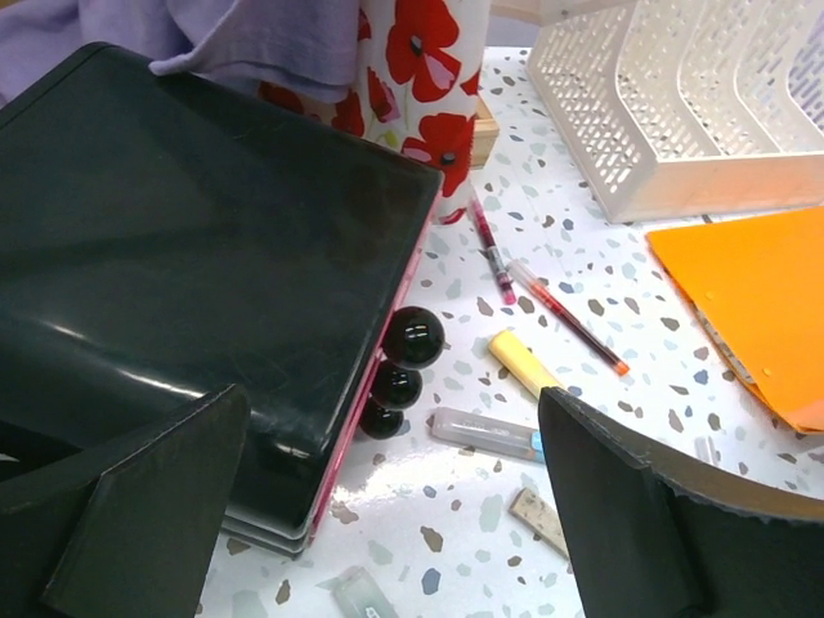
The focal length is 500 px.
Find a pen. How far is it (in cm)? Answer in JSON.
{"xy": [524, 277], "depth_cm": 46.4}
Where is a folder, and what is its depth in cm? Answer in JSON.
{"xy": [748, 273], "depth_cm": 53.4}
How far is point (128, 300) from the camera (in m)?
0.185
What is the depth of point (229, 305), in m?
0.193
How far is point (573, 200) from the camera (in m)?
0.538
